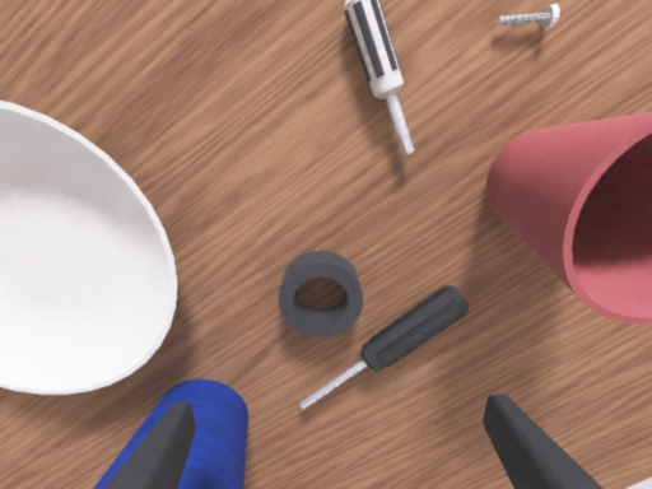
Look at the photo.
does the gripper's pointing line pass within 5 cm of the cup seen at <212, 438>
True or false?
false
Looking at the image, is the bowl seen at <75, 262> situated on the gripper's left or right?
left
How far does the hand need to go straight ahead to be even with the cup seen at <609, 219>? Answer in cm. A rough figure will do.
about 7 cm
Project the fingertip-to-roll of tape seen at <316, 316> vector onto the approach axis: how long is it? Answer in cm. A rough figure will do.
about 9 cm
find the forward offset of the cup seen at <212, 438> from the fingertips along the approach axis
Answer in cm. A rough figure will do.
about 5 cm
